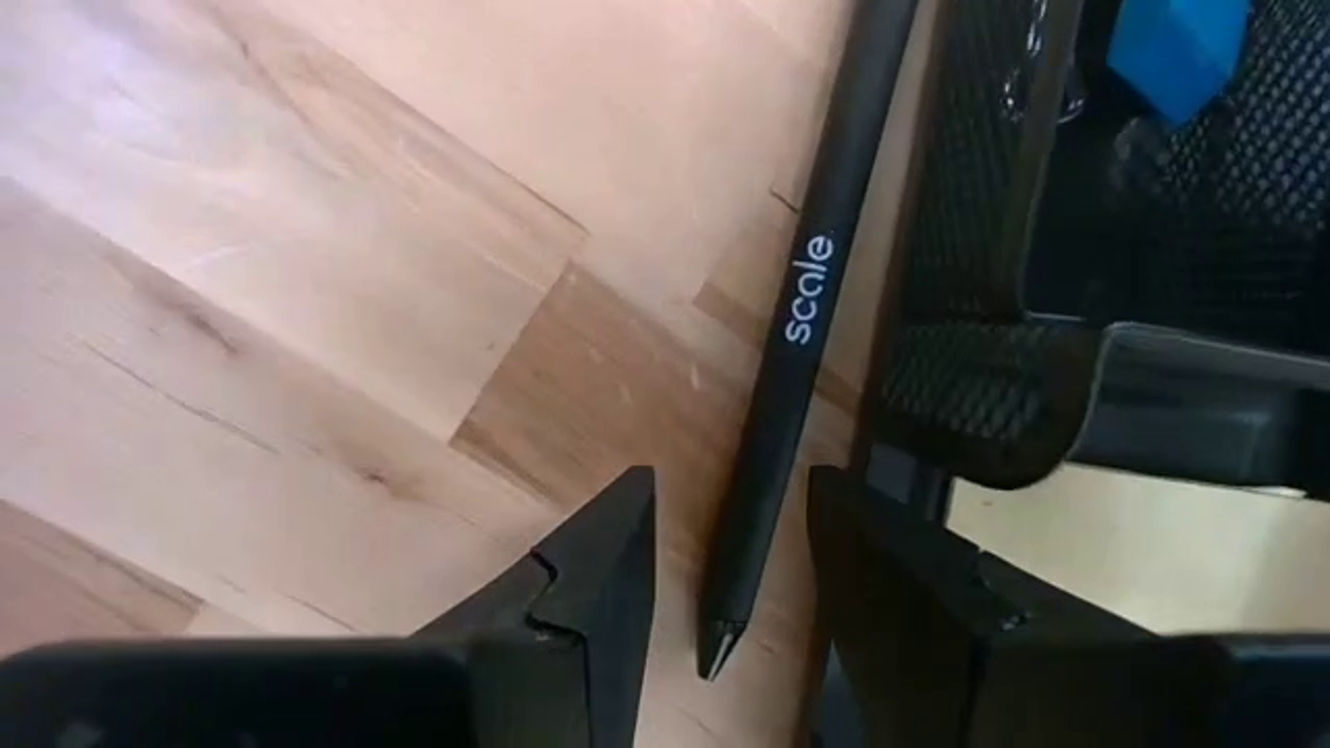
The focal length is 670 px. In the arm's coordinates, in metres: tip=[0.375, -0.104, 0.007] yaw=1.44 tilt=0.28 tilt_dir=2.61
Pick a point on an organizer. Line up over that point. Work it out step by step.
Organizer: at (998, 248)
Going straight down, the gripper lands at: (727, 470)
Offset right in the image ≈ 0.035 m
Offset up in the image ≈ 0.038 m
Image right, in the arm's axes = (cos(yaw), sin(yaw)) = (cos(1.44), sin(1.44)) = (0.130, 0.991)
Image up, in the arm's axes = (-sin(yaw), cos(yaw)) = (-0.991, 0.130)
Move = offset right × image right + offset up × image up = 0.035 × (0.130, 0.991) + 0.038 × (-0.991, 0.130) = (-0.033, 0.040) m
Target = tip + move = (0.375, -0.104) + (-0.033, 0.040) = (0.342, -0.064) m
Distance to move = √((-0.033)² + 0.040²) = 0.052 m
Lined up before the move (within 0.02 m)? 0.052 ≥ 0.02, so no
